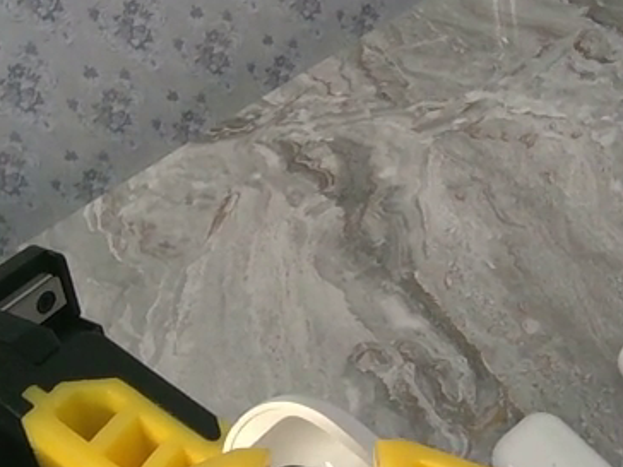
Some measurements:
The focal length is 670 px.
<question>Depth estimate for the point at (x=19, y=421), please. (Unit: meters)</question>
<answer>0.131 m</answer>
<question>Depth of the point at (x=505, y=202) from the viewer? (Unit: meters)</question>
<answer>0.470 m</answer>
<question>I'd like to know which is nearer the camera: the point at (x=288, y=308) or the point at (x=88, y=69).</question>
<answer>the point at (x=288, y=308)</answer>
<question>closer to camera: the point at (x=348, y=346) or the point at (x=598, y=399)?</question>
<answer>the point at (x=598, y=399)</answer>
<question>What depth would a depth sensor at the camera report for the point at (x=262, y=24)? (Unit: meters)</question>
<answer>0.678 m</answer>
